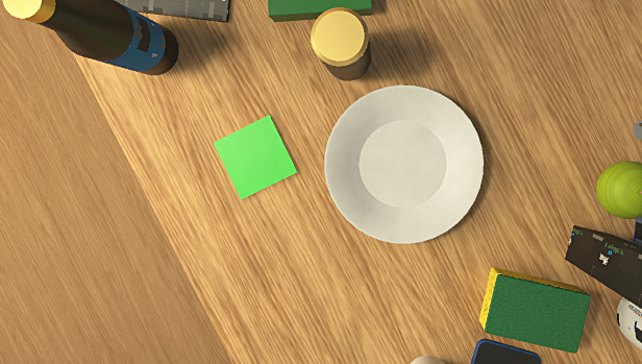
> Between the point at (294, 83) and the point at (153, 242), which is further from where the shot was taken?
The point at (153, 242)
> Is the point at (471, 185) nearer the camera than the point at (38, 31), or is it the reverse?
The point at (471, 185)
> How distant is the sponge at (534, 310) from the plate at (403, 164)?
Approximately 8.4 inches
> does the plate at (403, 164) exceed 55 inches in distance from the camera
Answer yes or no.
No
